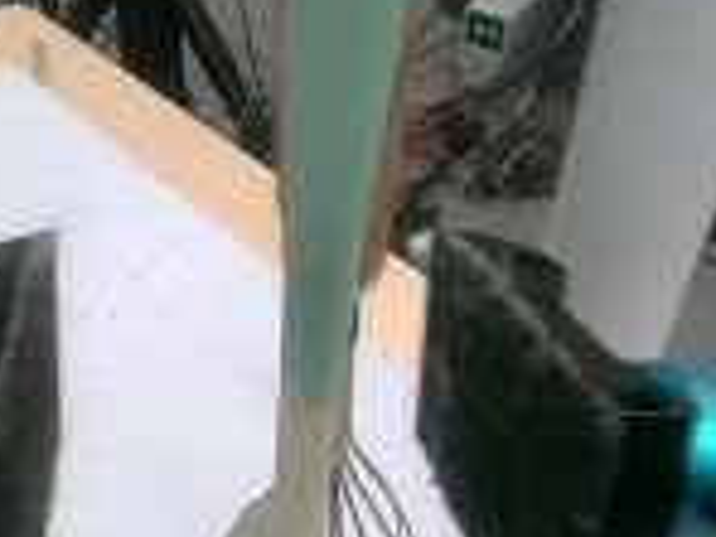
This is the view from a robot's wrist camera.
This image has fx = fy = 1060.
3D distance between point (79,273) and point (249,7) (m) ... 1.6
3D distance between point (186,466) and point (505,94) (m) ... 1.4
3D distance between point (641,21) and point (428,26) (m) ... 2.0
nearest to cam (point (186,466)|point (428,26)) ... point (186,466)
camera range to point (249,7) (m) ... 2.1
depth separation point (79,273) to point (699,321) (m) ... 0.9
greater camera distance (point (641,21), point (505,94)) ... point (505,94)
